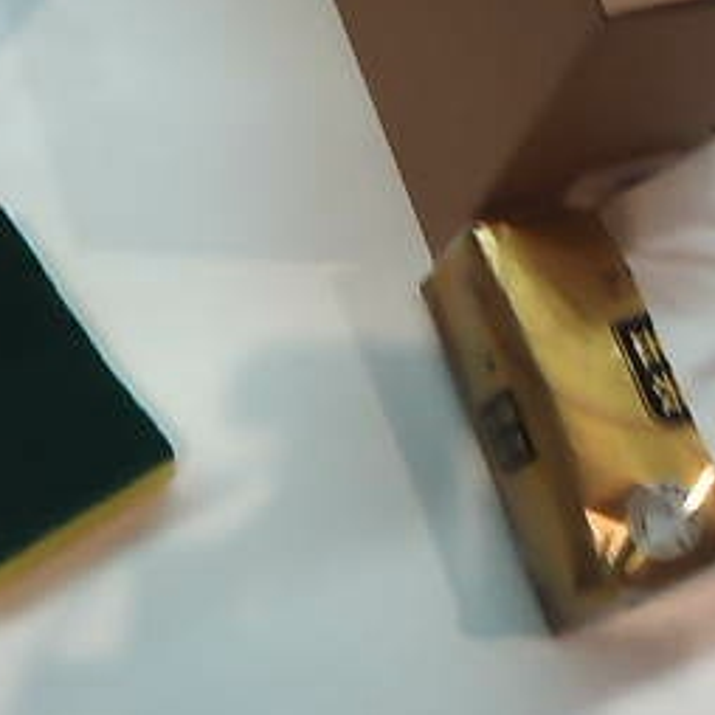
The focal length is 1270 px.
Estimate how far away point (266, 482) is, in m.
0.43
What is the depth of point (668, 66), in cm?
36.8
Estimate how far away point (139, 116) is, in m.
0.47
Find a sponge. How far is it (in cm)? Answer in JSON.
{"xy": [7, 420], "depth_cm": 38.7}
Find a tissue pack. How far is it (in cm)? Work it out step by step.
Position in the image: (603, 465)
Edges: (565, 211), (704, 568)
Size in the image = sqrt((704 - 565)^2 + (568 - 211)^2) = 383 px
Actual size ≈ 12.5 cm
Distance from the camera = focal length * actual size / size in the image = 1270 * 12.5 / 383 = 41.4 cm
